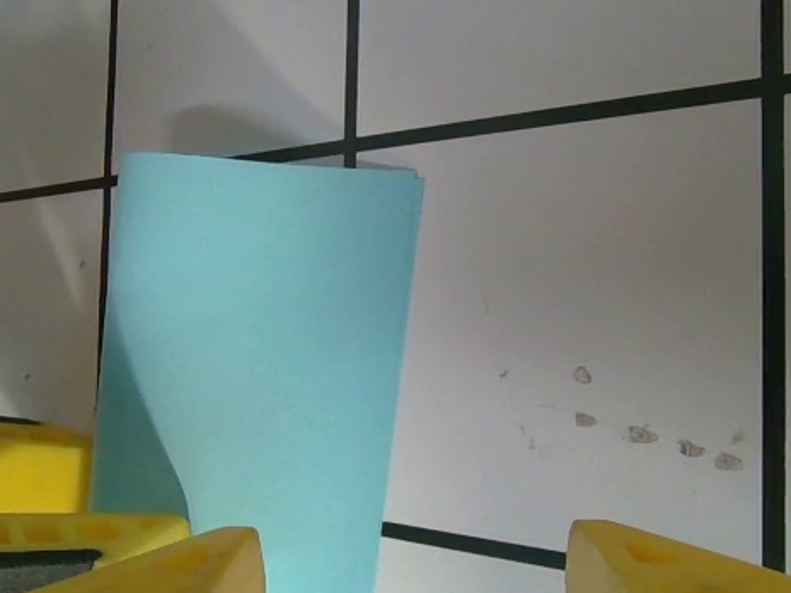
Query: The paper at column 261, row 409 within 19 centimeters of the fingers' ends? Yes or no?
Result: yes
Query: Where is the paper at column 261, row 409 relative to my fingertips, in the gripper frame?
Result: 4.0 centimeters left, then 3.6 centimeters down, then 8.8 centimeters forward
